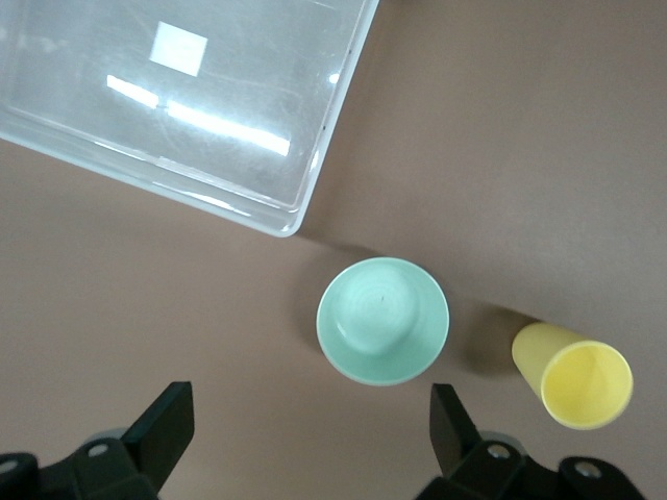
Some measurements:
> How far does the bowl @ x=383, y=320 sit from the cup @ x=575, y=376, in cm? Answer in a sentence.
Taking depth into account, the cup @ x=575, y=376 and the bowl @ x=383, y=320 are 18.9 cm apart.
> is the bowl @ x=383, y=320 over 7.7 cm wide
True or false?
True.
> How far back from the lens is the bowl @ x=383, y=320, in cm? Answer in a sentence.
The z-distance from the camera to the bowl @ x=383, y=320 is 40.6 cm.
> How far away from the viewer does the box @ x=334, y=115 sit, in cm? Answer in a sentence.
From where the picture was taken, the box @ x=334, y=115 is about 34.2 cm away.
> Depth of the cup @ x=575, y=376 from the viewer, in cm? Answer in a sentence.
The cup @ x=575, y=376 lies at roughly 38.1 cm from the camera.
